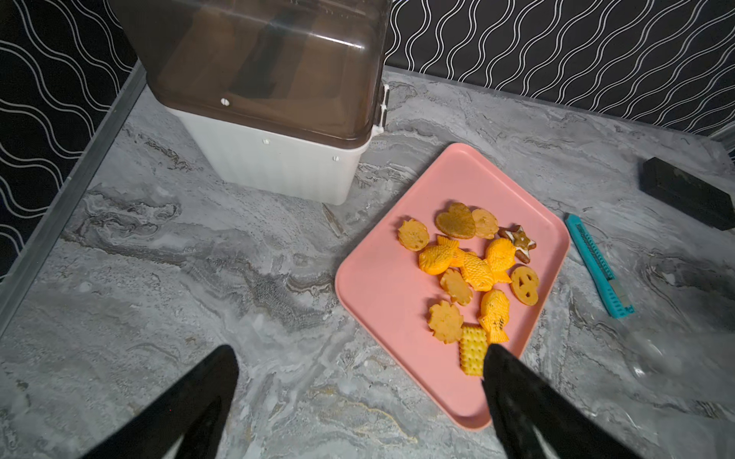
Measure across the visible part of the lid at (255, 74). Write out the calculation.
Physical size ~ 17.1 cm
Opposite edges: (147, 74), (380, 74)
Size in the image = 380 - 147 = 233 px
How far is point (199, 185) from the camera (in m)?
0.32
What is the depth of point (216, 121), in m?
0.21
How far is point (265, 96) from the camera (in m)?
0.19
